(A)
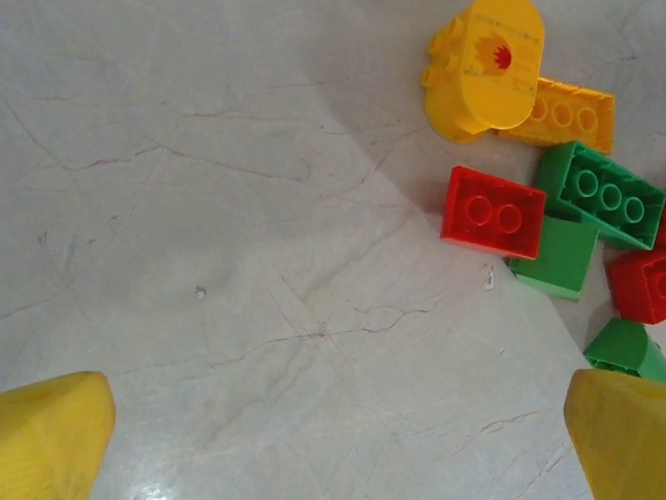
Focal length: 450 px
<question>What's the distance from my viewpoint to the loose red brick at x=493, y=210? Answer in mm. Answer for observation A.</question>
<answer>It's about 202 millimeters away.</answer>
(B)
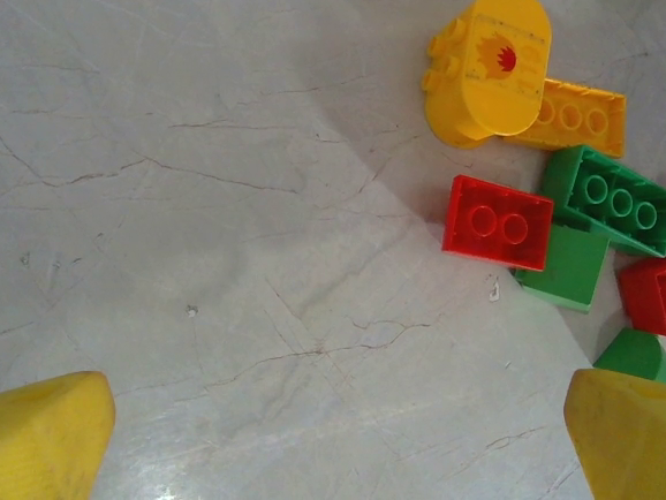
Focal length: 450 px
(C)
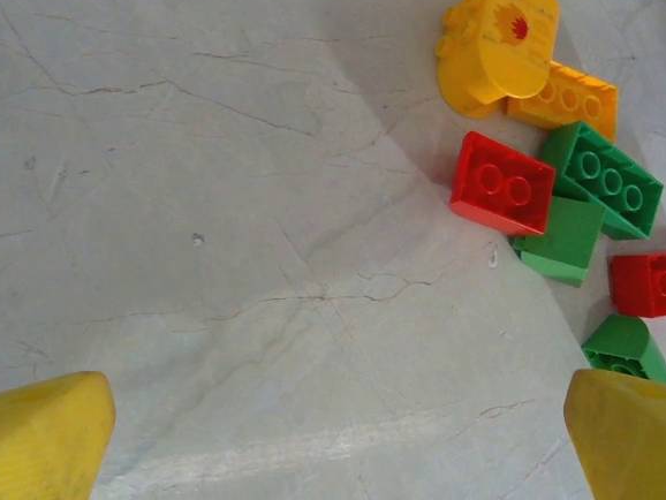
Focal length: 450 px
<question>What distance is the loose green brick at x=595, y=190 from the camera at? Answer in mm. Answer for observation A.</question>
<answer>The depth is 216 millimeters.</answer>
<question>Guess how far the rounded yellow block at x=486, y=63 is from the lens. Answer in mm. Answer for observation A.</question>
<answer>It's about 191 millimeters away.</answer>
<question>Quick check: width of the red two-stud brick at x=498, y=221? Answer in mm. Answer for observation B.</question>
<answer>Somewhere near 32 millimeters.</answer>
